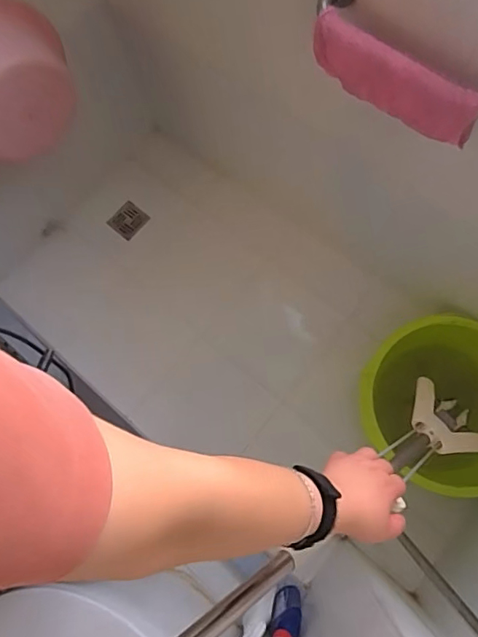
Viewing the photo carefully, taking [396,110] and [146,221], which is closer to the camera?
[396,110]

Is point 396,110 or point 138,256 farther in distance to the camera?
point 138,256

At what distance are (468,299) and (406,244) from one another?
21.9cm

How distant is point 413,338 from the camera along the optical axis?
123.7 cm

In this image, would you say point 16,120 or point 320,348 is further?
point 320,348

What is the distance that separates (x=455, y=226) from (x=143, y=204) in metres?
1.014

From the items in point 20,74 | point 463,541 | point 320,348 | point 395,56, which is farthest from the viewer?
point 320,348

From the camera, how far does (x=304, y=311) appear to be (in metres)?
1.465

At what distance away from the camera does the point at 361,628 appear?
0.951 metres

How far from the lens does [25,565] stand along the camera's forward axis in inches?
7.84

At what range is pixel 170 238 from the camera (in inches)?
63.06

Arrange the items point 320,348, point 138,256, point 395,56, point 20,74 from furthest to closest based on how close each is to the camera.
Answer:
point 138,256
point 320,348
point 20,74
point 395,56

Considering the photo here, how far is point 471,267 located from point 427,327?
186 millimetres

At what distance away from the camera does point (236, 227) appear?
5.132 ft

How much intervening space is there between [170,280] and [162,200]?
0.297 meters

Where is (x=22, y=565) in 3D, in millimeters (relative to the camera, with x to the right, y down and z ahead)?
(-84, 96, 198)

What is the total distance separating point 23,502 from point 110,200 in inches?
61.63

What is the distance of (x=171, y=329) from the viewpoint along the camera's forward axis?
60.14 inches

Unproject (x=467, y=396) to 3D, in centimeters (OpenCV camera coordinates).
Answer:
(56.8, 19.3, 116.4)

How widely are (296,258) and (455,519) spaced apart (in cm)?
83.9

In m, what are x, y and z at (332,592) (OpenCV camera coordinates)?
(0.216, 0.625, 1.117)

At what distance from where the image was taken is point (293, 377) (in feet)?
4.692

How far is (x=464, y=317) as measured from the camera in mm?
1193
